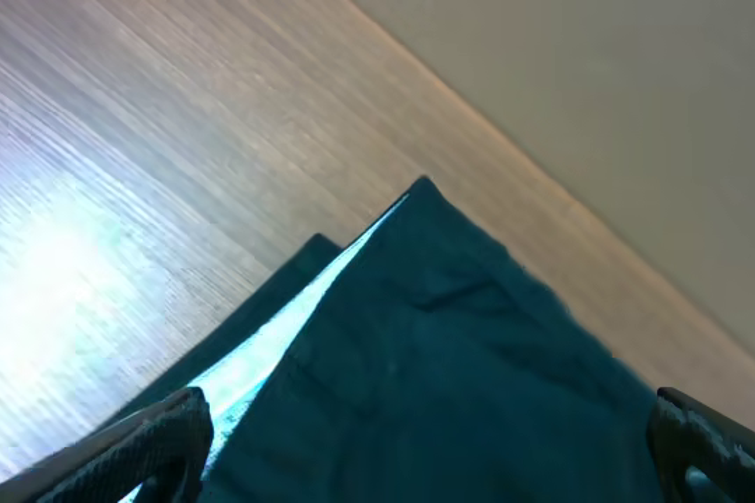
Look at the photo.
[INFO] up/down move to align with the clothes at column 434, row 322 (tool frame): 8.8 cm down.
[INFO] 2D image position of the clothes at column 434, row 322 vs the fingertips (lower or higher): Higher.
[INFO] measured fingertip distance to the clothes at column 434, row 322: 18.2 cm.
